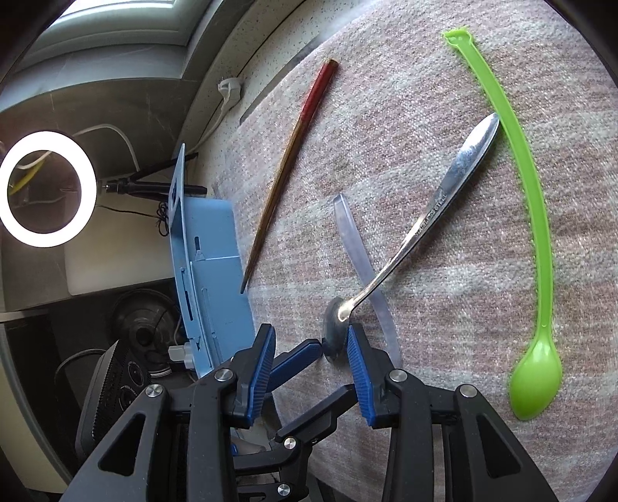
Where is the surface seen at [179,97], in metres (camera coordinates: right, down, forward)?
(-0.224, -0.290, 0.283)

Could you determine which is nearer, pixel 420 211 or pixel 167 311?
pixel 420 211

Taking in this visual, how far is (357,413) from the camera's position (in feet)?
0.462

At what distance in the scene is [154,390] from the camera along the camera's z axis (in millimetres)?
62

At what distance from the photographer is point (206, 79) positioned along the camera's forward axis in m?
0.255

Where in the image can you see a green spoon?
[534, 382]

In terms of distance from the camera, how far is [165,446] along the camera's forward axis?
46mm

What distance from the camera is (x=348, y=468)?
0.158 m

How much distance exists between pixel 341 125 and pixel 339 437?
0.223 m

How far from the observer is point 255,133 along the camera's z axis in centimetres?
18.2

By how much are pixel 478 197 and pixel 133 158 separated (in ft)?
1.626

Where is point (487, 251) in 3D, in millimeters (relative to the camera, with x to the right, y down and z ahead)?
(68, -7, 73)

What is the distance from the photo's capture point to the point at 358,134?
0.109 metres

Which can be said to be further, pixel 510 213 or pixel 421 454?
pixel 510 213

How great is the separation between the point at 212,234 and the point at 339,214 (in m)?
0.156

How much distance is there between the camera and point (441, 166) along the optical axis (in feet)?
0.266

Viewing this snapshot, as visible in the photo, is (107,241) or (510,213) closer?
(510,213)

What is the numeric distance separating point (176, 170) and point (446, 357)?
12.66 inches
